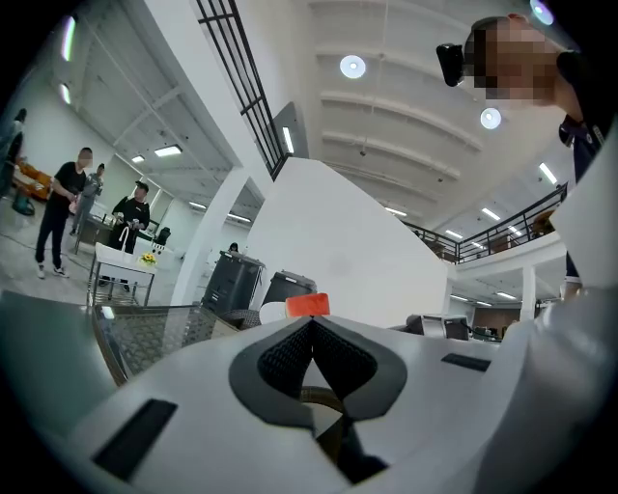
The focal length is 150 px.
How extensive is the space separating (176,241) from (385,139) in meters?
8.560

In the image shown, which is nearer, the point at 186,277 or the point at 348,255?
the point at 186,277

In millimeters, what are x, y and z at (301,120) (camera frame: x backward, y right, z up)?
(-3121, -234, 3339)

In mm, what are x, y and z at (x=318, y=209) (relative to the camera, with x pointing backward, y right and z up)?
(-2695, 141, 699)

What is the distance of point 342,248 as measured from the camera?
8.123ft

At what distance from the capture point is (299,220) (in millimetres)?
2669

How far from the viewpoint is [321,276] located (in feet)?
7.809

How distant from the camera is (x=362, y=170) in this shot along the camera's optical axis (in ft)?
18.093

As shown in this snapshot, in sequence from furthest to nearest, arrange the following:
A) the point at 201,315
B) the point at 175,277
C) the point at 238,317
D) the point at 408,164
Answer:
the point at 408,164
the point at 175,277
the point at 238,317
the point at 201,315

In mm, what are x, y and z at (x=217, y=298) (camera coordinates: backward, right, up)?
(-1594, -1162, -650)

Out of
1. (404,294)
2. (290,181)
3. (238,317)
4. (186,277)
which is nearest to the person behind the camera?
(238,317)

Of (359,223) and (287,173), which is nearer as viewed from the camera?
(359,223)

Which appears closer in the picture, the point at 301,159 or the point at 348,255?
the point at 348,255

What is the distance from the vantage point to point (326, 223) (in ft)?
8.569

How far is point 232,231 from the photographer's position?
5.317 m

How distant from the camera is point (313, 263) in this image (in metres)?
2.442

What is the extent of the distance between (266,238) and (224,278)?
1140 mm

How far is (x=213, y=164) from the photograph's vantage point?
246.5 centimetres

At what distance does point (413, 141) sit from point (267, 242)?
548.7 cm

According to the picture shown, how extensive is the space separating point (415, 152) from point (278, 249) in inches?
219.93

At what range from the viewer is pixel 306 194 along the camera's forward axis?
281.0 cm

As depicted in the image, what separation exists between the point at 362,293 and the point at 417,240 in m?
1.484

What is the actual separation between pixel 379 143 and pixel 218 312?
627.6 cm
